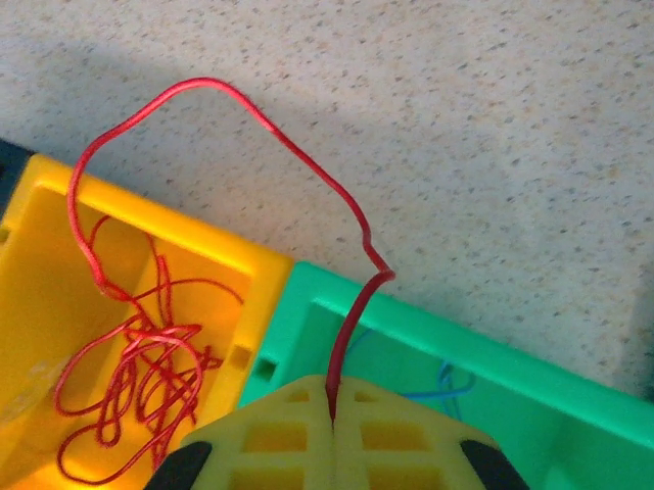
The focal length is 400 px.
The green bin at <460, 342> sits 109 mm from the camera.
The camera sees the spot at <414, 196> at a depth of 198 mm.
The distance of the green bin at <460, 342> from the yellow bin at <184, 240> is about 94 mm.
